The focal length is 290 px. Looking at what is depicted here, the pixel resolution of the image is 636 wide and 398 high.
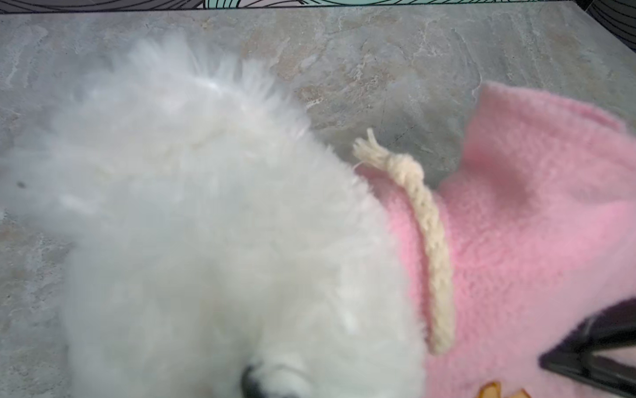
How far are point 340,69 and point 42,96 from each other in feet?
1.124

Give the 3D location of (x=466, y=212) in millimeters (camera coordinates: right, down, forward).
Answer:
(44, 4, 87)

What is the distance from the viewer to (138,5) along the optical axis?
1.459 ft

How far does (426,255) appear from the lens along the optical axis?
0.078 m

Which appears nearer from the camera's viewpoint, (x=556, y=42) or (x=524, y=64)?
(x=524, y=64)

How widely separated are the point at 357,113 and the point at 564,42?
43.0 centimetres

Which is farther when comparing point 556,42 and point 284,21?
point 556,42

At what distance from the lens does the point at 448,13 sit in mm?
512

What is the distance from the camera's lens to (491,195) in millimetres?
87

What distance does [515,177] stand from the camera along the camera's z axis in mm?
84

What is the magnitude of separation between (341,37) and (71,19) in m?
0.363

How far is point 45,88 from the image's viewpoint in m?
0.327

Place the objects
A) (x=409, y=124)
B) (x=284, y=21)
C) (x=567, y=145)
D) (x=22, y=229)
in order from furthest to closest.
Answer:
(x=284, y=21)
(x=409, y=124)
(x=22, y=229)
(x=567, y=145)

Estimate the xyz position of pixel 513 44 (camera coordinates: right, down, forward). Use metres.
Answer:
(0.318, -0.234, 0.483)

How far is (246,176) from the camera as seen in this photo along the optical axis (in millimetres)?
68

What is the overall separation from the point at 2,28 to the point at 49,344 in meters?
0.395

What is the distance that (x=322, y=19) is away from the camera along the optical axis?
45.9 centimetres

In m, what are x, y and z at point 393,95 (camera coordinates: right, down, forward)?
(0.098, -0.124, 0.384)

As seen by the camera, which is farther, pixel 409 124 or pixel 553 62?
pixel 553 62

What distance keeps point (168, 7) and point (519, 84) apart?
53.7 cm

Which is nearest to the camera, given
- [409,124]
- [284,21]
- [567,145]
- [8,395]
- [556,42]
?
[567,145]

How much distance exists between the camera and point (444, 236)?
7.9 cm

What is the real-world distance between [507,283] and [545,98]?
52mm
